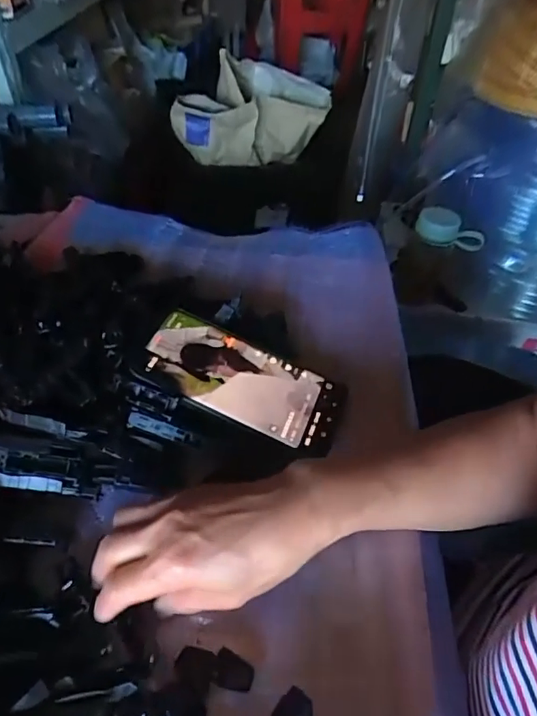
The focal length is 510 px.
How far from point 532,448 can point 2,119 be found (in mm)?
883

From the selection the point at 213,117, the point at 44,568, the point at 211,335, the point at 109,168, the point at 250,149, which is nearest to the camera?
the point at 44,568

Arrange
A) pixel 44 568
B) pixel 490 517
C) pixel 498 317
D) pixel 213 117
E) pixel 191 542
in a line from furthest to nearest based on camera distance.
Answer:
pixel 213 117 → pixel 498 317 → pixel 490 517 → pixel 44 568 → pixel 191 542

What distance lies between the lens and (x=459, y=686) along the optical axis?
297 mm

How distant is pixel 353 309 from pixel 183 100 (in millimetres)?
698

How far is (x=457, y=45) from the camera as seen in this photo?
2.974 feet

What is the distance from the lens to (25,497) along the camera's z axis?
1.109ft

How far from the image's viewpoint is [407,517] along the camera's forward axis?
1.023ft

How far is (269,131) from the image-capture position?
3.883 feet

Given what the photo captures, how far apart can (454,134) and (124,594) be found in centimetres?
88.7

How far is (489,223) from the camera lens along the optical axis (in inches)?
32.79

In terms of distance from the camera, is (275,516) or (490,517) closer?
(275,516)

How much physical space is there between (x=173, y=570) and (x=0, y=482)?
0.157 m

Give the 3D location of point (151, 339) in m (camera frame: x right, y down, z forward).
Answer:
(-0.094, -0.014, 0.403)

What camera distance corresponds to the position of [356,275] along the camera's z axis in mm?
560

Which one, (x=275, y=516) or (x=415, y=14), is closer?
(x=275, y=516)

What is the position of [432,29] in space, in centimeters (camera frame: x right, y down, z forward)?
(30.6, -61.9, 101.0)

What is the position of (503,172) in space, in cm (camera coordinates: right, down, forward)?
(34.2, -27.1, 78.3)

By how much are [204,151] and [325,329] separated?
74.9cm

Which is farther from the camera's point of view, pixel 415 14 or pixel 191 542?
pixel 415 14

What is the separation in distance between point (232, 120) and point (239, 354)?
80.3cm

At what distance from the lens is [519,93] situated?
0.715 metres

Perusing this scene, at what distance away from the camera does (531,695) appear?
235 mm
